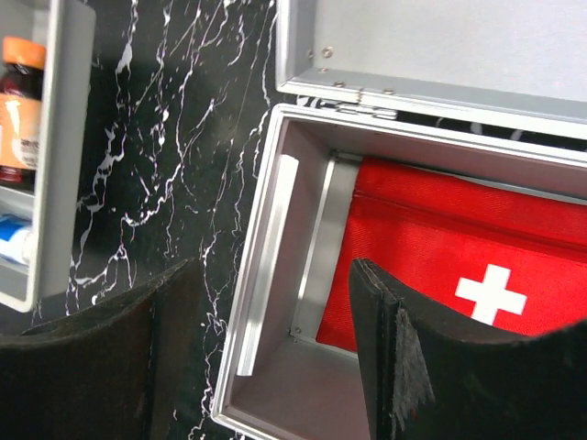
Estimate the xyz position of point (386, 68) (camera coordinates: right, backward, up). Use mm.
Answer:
(44, -170, 73)

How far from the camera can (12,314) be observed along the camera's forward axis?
1.260ft

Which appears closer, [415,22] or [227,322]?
[415,22]

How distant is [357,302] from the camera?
0.131 m

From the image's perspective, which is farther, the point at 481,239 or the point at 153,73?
the point at 153,73

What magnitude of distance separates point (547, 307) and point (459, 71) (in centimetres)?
14.3

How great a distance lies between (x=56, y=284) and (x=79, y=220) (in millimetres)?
90

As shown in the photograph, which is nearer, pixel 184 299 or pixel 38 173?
pixel 184 299

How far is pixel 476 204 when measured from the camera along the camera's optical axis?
21.7 cm

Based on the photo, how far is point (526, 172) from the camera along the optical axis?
16.4cm

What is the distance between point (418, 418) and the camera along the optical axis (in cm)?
7.5

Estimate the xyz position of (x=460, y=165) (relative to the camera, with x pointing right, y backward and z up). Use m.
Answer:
(0.089, -0.193, 0.031)

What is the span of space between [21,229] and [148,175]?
10.4cm

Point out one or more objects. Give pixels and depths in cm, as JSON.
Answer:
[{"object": "grey tray", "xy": [64, 137], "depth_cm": 25.8}, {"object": "red pouch", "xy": [440, 247], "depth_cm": 22.2}]

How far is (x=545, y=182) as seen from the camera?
181mm

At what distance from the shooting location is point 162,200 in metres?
0.320

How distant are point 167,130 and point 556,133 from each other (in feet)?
0.922

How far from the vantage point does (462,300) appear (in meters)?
0.218
